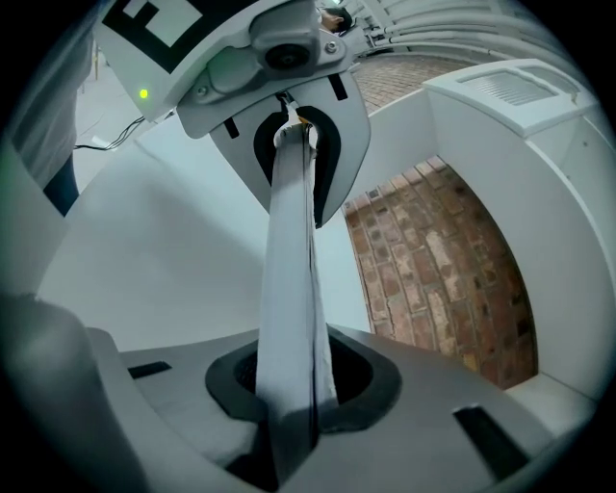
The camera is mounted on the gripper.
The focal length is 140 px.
How long would a straight line from the point at x=354, y=120 to the point at x=233, y=121 be?
1) 0.018 m
2) 0.010 m
3) 0.035 m
4) 0.066 m
4
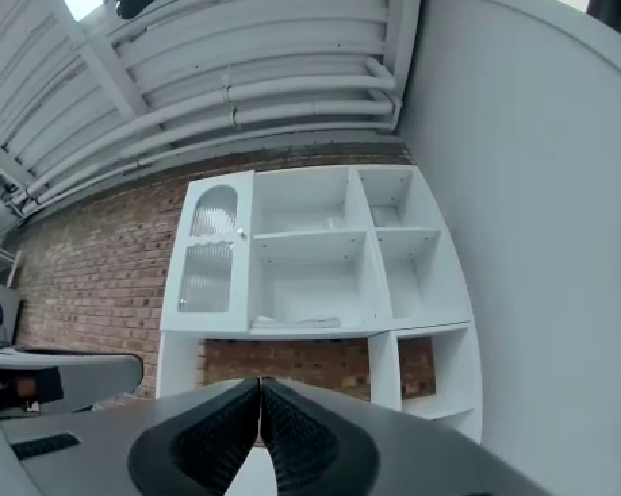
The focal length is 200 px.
How long would a straight line from the point at x=133, y=239 to the point at x=210, y=311 be?
1) 0.200 m
2) 0.573 m
3) 0.338 m
4) 0.969 m
4
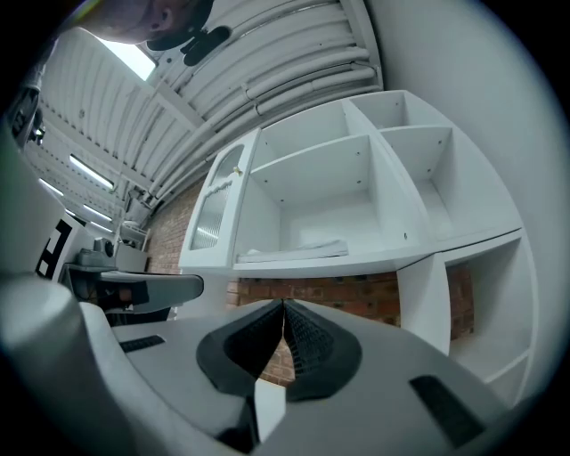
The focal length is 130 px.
How long would a straight line from the point at x=199, y=128 to the point at x=318, y=225 be?
1) 4.754 m
2) 2.607 m
3) 1.430 m
4) 0.784 m
3
